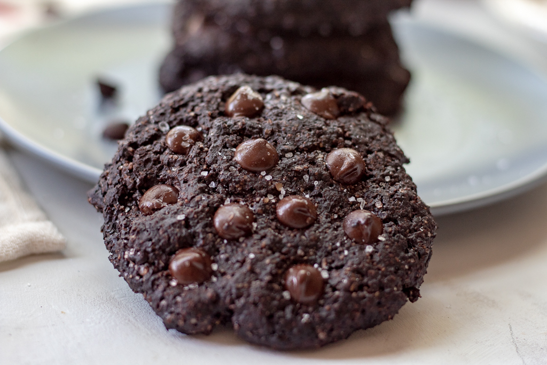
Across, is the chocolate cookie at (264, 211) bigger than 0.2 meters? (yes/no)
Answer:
no
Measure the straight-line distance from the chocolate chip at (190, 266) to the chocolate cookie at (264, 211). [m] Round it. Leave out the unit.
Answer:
0.02
